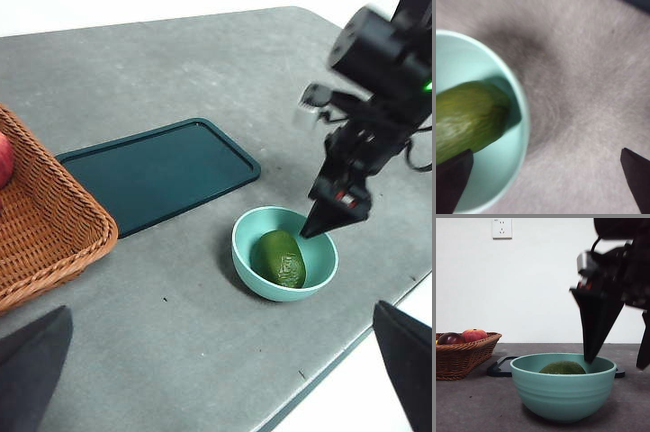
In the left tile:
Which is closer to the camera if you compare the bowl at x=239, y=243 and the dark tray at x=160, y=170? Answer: The bowl
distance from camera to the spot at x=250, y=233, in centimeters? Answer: 48.9cm
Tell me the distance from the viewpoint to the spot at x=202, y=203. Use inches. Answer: 21.6in
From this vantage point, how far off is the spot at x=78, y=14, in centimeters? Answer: 83.0cm
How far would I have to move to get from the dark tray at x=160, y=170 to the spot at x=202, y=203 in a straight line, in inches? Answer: 3.2in
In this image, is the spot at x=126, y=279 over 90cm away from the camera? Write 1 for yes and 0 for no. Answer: 0
